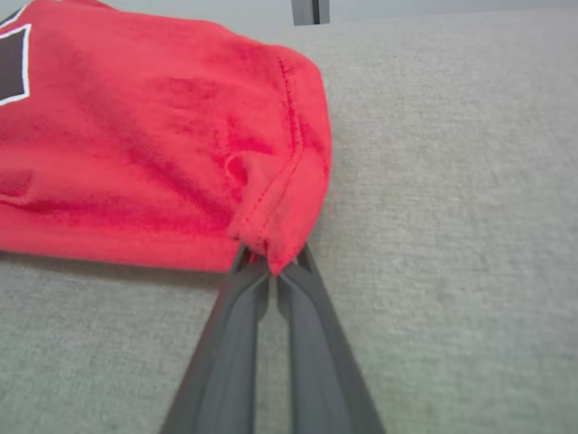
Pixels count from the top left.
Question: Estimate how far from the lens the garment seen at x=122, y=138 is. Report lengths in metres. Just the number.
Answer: 0.134

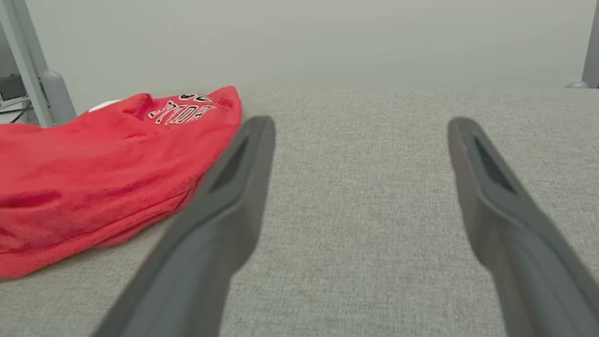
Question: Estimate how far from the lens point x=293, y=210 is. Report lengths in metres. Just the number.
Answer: 0.305

